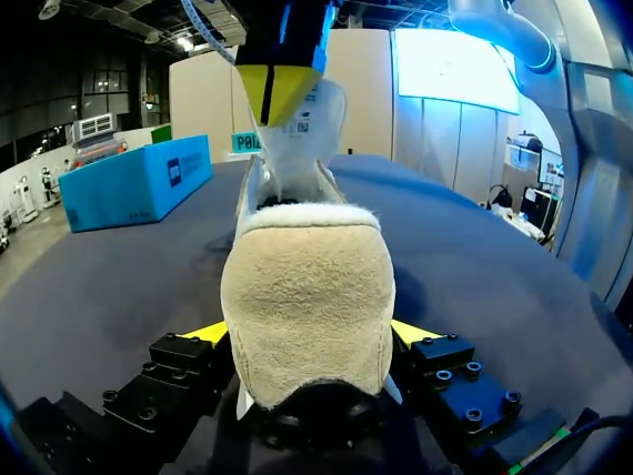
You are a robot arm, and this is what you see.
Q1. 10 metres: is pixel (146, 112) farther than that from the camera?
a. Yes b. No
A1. b.

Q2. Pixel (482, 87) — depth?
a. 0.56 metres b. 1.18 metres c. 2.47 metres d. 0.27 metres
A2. b.

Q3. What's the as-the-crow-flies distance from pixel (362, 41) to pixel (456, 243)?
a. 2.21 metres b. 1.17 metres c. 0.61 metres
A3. a.

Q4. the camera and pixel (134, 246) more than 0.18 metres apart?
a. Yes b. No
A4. a.

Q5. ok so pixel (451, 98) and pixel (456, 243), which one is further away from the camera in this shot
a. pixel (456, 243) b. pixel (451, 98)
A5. b.

